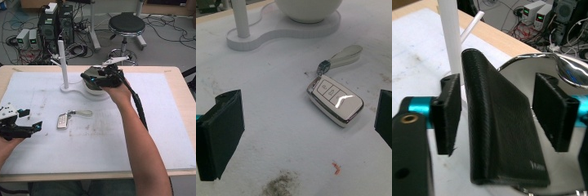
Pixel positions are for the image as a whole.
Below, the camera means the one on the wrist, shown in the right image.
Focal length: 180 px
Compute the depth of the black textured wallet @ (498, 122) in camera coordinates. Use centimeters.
Roughly 12.3 centimeters.
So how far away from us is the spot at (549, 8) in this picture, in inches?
Roughly 59.3 inches.
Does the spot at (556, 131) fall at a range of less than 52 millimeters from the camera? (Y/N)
N.
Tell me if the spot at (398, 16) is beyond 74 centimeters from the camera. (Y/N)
N.
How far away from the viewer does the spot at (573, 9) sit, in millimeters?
Roughly 1186 millimeters.
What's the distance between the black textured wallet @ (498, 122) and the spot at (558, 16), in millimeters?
Roughly 1401 millimeters.
